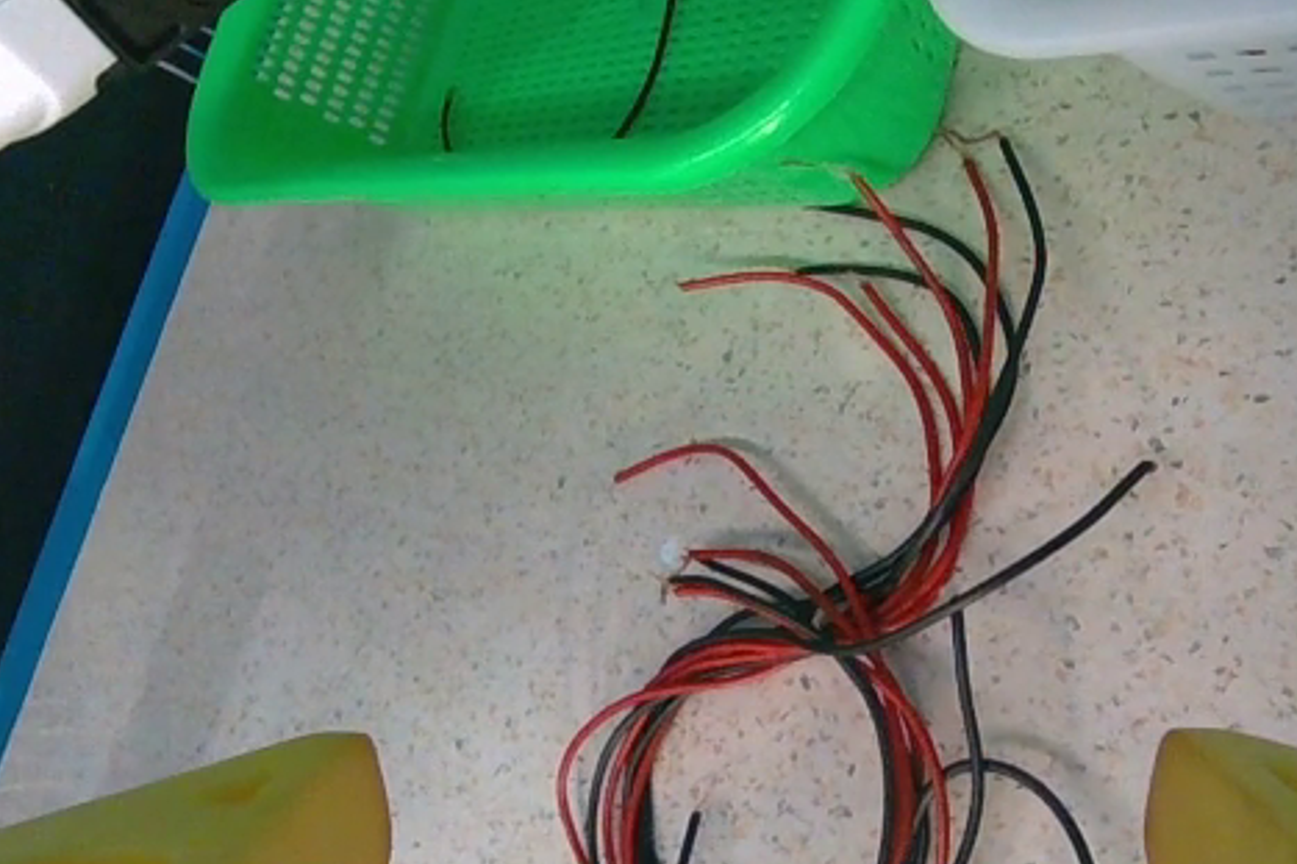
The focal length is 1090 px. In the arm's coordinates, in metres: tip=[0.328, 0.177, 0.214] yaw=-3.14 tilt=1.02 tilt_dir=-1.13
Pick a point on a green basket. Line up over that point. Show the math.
Green basket: pixel (551, 165)
Spot straight below the gripper: (1277, 833)
Error right in the image ≈ -0.141 m
Error up in the image ≈ 0.180 m
Image right, in the arm's axes = (cos(yaw), sin(yaw)) = (cos(-3.14), sin(-3.14)) = (-1.000, -0.002)
Image up, in the arm's axes = (-sin(yaw), cos(yaw)) = (0.002, -1.000)
Move = error right × image right + error up × image up = -0.141 × (-1.000, -0.002) + 0.180 × (0.002, -1.000) = (0.141, -0.180) m
Goal = tip + move = (0.328, 0.177) + (0.141, -0.180) = (0.469, -0.003) m
Distance to move = √(0.141² + (-0.180)²) = 0.229 m
Lined up to begin with (within 0.02 m)? 0.229 ≥ 0.02, so no
